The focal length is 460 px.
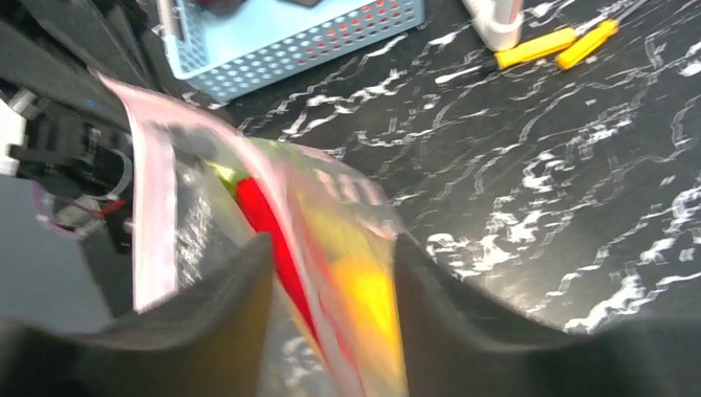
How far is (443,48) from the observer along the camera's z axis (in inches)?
20.23

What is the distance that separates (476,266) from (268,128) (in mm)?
281

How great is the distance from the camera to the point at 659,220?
0.422m

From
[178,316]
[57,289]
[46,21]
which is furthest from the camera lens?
[57,289]

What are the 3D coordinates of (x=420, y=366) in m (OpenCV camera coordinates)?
(0.016, 0.037, 0.103)

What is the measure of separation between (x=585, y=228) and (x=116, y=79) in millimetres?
416

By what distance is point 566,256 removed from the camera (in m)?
0.432

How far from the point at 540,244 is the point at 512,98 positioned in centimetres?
15.5

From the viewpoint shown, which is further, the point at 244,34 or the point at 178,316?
the point at 244,34

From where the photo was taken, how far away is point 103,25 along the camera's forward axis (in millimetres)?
163

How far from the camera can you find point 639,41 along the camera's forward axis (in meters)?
0.467

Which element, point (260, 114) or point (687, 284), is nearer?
point (687, 284)

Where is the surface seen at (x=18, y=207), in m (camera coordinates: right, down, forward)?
(-0.445, 0.013, 0.592)

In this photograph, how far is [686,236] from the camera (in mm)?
414

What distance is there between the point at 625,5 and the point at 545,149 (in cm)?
18.3

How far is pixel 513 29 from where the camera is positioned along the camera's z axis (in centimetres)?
44.9

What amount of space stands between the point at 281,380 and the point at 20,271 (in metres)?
0.376

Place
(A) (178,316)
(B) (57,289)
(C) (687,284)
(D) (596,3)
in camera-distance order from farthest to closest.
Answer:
(B) (57,289) → (D) (596,3) → (C) (687,284) → (A) (178,316)

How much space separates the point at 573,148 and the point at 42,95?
0.446m

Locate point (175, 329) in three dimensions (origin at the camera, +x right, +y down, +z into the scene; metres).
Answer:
(-0.028, 0.021, 0.071)

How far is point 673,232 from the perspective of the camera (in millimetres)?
417

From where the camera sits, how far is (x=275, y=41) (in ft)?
1.544

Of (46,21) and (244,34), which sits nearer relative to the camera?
(46,21)
